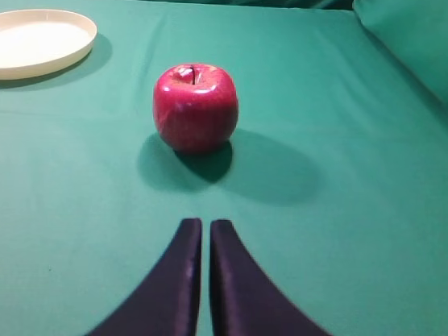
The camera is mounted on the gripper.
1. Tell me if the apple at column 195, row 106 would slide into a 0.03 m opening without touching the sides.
No
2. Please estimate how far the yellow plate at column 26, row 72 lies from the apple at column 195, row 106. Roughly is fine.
Just about 21 cm.
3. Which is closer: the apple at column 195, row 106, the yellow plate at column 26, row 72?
That's the apple.
